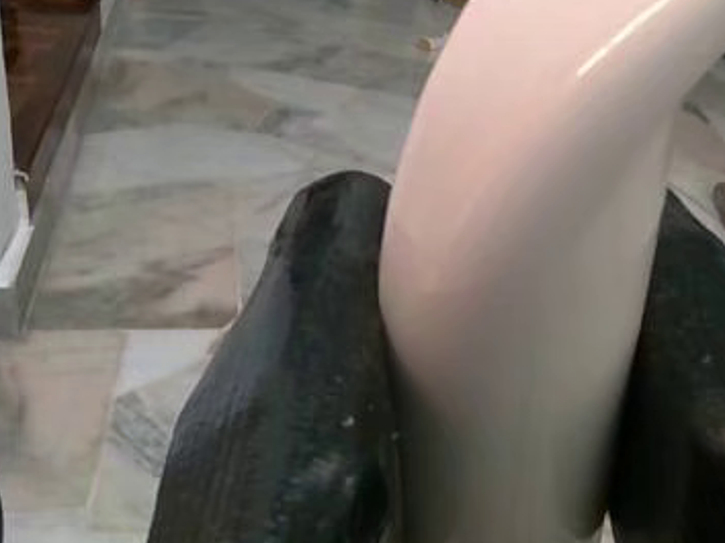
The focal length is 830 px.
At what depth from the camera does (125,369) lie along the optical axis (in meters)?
1.049

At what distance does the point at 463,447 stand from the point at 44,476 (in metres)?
0.933

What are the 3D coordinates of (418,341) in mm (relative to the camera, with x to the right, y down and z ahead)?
(4, 5, 61)

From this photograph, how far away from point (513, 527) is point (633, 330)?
0.068 feet

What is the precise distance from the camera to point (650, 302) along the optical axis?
67 millimetres

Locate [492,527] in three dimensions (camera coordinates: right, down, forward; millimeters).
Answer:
(11, 22, 71)

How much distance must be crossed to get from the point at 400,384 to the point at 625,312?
0.018 m

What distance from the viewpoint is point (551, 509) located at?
0.071 m

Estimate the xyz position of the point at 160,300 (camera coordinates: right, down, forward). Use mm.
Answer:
(-288, 40, 1168)

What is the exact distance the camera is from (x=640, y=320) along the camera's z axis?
0.065 m

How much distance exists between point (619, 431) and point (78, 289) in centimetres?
117.6

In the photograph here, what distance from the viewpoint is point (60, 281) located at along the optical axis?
3.844 feet

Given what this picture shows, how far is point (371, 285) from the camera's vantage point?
0.065 meters

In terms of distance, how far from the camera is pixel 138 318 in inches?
44.48

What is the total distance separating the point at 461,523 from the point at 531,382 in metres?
0.016

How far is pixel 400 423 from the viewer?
0.213ft

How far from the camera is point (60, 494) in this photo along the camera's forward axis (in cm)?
88.7
